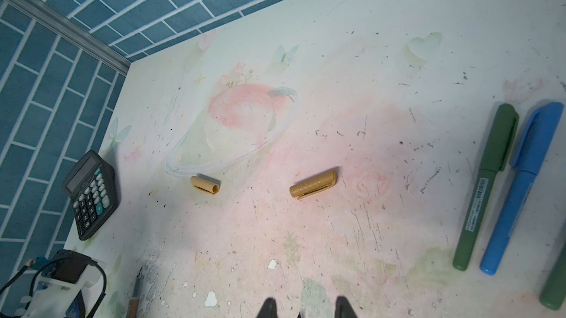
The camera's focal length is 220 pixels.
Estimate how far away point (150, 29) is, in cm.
51.3
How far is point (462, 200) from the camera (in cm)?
19.7
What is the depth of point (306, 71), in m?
0.32
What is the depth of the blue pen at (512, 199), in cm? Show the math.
Actual size ~ 13.8 cm
Edge pixels: (484, 272), (550, 103)
Size in pixels = sqrt((550 - 484)**2 + (272 - 103)**2) = 181 px
Distance from the camera = focal length * actual size / size in pixels = 220 * 13.8 / 181 = 16.8 cm
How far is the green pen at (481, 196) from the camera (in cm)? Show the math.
Actual size ~ 13.8 cm
Edge pixels: (458, 269), (511, 105)
Size in pixels = sqrt((511 - 458)**2 + (269 - 105)**2) = 172 px
Distance from the camera = focal length * actual size / size in pixels = 220 * 13.8 / 172 = 17.7 cm
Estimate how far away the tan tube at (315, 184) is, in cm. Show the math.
Actual size ~ 5.7 cm
Edge pixels: (290, 194), (336, 176)
Size in pixels = sqrt((336 - 290)**2 + (194 - 176)**2) = 49 px
Distance from the camera = focal length * actual size / size in pixels = 220 * 5.7 / 49 = 25.6 cm
